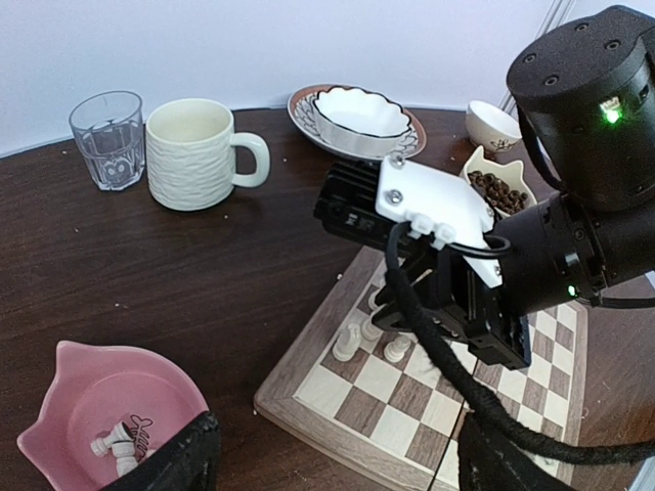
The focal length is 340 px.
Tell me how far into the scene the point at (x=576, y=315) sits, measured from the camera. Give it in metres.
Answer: 0.347 metres
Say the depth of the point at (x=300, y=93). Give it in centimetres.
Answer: 47.2 centimetres
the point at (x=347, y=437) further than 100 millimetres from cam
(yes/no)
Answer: Yes
